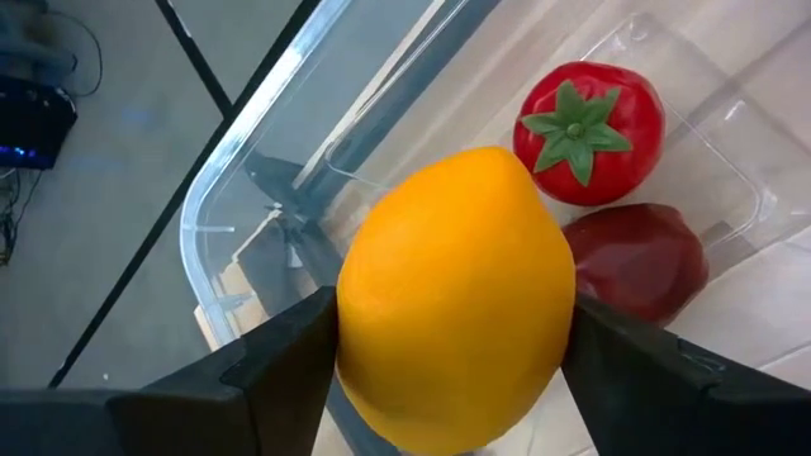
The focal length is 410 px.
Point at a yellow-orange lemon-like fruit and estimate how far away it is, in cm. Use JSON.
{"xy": [454, 298], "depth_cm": 8.2}
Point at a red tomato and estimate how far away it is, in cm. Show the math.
Pixel: (589, 124)
Edges: (579, 204), (597, 64)
Apparent size = √((597 − 579)² + (204 − 64)²) = 141 px
Actual size ≈ 6.4 cm
Distance = focal length × actual size ÷ apparent size = 410 × 6.4 ÷ 141 = 18.6 cm
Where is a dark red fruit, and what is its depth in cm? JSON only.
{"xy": [636, 260], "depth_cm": 17.2}
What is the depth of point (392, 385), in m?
0.087
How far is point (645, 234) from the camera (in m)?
0.174
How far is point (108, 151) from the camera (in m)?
2.266
